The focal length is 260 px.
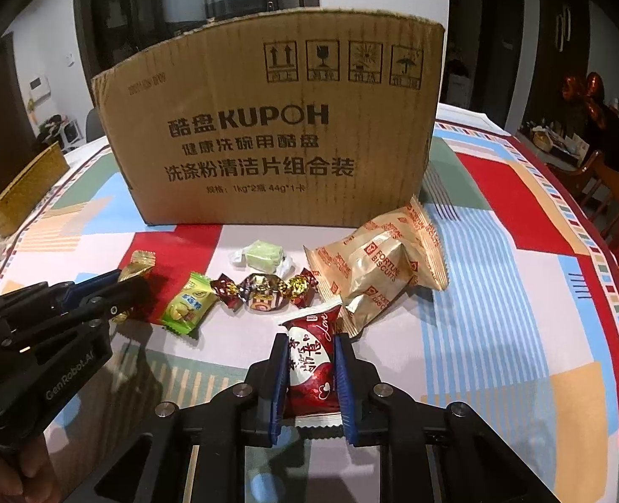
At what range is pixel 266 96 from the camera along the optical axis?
0.125 metres

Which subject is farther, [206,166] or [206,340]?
[206,166]

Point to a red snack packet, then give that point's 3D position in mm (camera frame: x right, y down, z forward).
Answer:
(312,364), at (1, 46, 99)

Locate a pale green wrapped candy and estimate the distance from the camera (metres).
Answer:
(263,254), 0.172 metres

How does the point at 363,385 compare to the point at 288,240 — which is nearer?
the point at 363,385

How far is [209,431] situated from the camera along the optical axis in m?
0.052

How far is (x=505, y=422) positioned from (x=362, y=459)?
8.7cm

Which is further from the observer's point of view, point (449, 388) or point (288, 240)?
point (288, 240)

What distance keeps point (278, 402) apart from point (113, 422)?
0.128 m

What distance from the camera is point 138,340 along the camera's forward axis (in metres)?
0.140

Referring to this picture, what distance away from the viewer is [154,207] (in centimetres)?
19.3

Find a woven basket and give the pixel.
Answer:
[25,191]

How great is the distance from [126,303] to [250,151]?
0.396 feet

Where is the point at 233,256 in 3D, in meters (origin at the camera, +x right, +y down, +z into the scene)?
(-0.054, 0.003, 0.180)

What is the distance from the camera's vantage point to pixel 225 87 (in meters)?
0.120

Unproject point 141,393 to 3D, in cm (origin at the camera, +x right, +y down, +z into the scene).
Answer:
(-10.3, 8.3, 11.5)

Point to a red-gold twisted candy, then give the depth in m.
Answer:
(263, 297), 0.147 m

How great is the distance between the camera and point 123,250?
7.81 inches

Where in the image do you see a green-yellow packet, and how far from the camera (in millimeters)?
(187, 307), 141 millimeters

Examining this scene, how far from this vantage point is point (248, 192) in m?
0.177

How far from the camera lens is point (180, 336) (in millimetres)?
142

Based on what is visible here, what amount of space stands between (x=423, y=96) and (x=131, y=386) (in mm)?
239
